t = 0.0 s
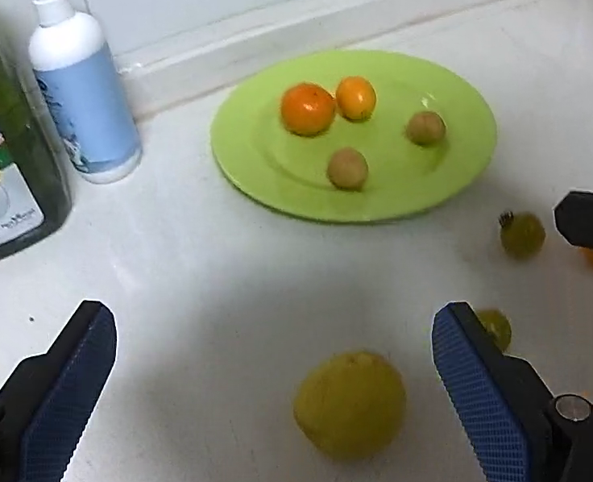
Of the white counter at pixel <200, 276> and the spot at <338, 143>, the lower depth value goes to the white counter at pixel <200, 276>.
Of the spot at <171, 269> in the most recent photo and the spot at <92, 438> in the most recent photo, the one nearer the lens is the spot at <92, 438> in the most recent photo.
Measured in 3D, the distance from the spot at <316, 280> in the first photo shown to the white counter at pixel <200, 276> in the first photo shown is 72 mm.
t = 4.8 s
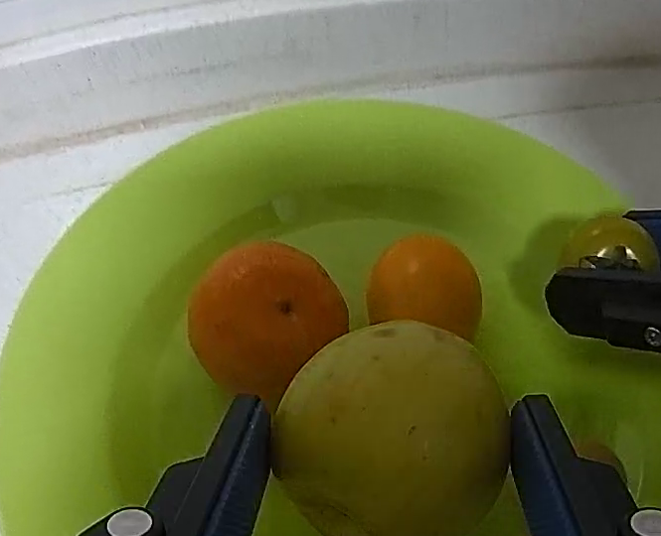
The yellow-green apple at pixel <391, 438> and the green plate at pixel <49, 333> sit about 112 mm from each other.
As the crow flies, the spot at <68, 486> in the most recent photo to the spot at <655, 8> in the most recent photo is 312 mm.
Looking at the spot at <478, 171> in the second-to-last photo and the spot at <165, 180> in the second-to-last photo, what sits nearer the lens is the spot at <478, 171> in the second-to-last photo.
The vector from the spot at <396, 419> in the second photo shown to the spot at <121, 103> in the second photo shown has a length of 181 mm.
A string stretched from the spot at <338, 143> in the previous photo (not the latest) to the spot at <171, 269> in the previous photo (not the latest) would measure 157 mm.
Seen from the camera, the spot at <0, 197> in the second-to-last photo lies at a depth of 291 mm.
